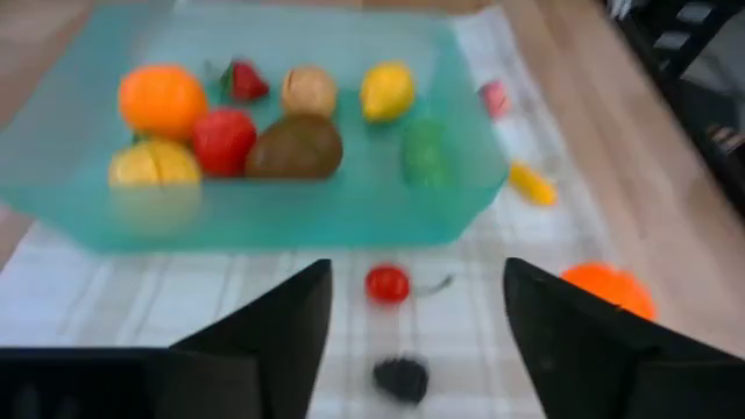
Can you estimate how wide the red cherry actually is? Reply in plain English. That'd be about 24 millimetres.
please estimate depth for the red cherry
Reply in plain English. About 208 millimetres from the camera.
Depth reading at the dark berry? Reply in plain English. The depth is 182 millimetres.
